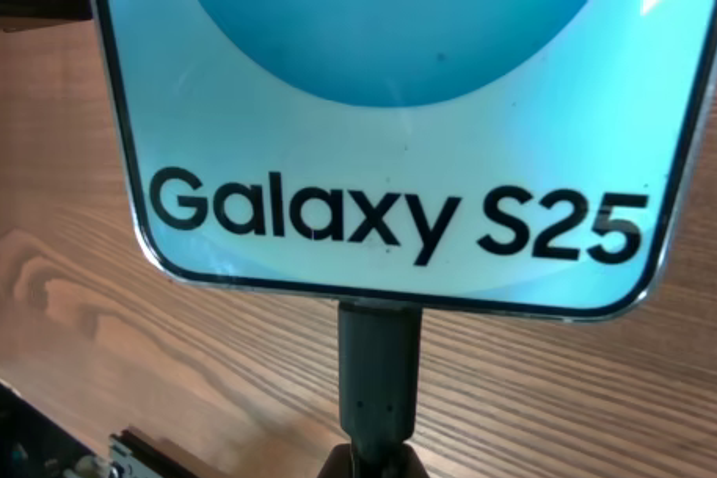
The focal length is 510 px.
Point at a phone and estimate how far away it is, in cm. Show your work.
Location: (422, 151)
Edges: (124, 159), (694, 159)
Size in pixels = 694 - 124 = 570 px
Physical size: about 7.0 cm
Depth = focal length * physical size / size in pixels = 510 * 7.0 / 570 = 6.3 cm
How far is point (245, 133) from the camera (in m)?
0.064
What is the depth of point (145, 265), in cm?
50.7
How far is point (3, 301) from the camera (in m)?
0.716
